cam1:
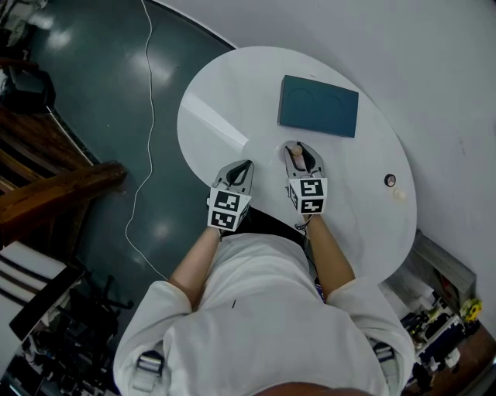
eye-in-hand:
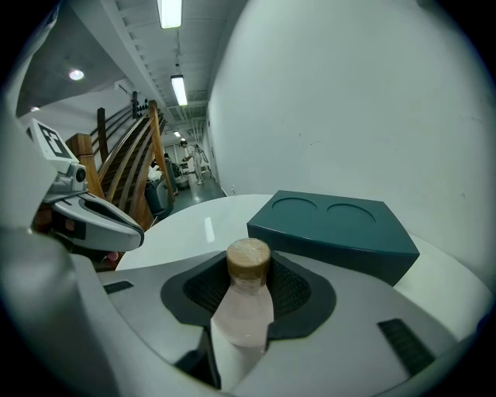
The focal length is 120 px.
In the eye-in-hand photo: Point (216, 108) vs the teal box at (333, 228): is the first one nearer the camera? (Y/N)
N

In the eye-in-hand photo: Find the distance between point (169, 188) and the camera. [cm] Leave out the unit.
265.9

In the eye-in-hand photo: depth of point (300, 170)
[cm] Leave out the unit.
46.0

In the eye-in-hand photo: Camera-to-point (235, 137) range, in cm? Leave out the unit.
118.8

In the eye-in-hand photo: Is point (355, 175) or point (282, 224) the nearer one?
point (282, 224)

